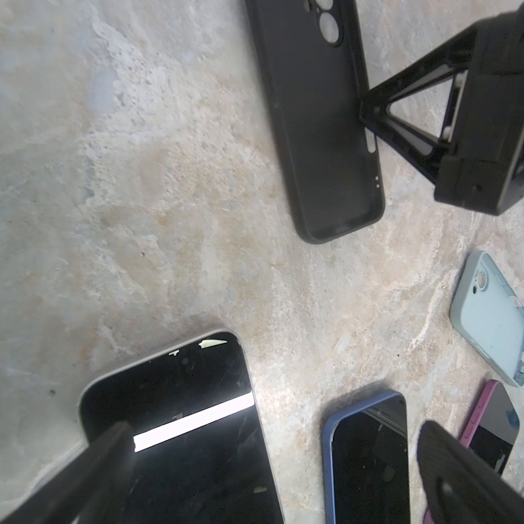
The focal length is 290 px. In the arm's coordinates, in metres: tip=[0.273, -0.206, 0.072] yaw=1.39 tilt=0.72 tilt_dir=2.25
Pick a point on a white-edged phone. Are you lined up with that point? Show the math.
White-edged phone: pixel (190, 444)
Where the gripper would land if lowered vertically: (218, 389)
Gap right in the picture ~ -0.012 m
Gap up in the picture ~ -0.022 m
Picture right, in the arm's axes = (cos(yaw), sin(yaw)) = (cos(1.39), sin(1.39)) = (0.180, 0.984)
Picture up, in the arm's axes = (-sin(yaw), cos(yaw)) = (-0.984, 0.180)
Move = gap right * picture right + gap up * picture up = -0.012 * (0.180, 0.984) + (-0.022) * (-0.984, 0.180) = (0.019, -0.016) m
New position = tip + move = (0.273, -0.206) + (0.019, -0.016) = (0.292, -0.222) m
Length of the move = sqrt(0.019**2 + (-0.016)**2) = 0.025 m
Lined up (within 0.02 m)? 0.025 >= 0.02, so no
